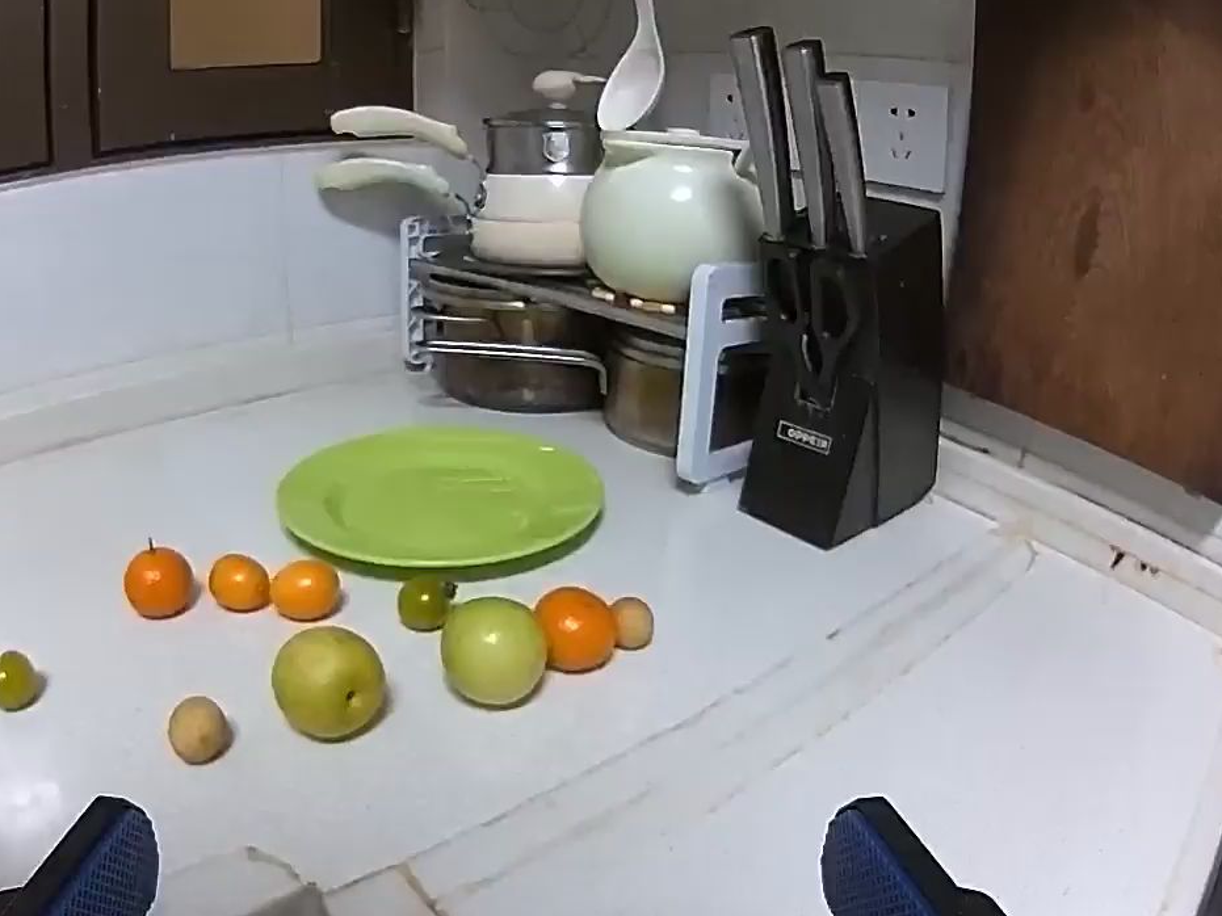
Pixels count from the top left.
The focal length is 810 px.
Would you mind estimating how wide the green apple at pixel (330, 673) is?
2 inches.
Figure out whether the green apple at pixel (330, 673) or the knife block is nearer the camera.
The green apple.
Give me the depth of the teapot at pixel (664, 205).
20 inches.
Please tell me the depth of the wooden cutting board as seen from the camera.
16 inches.
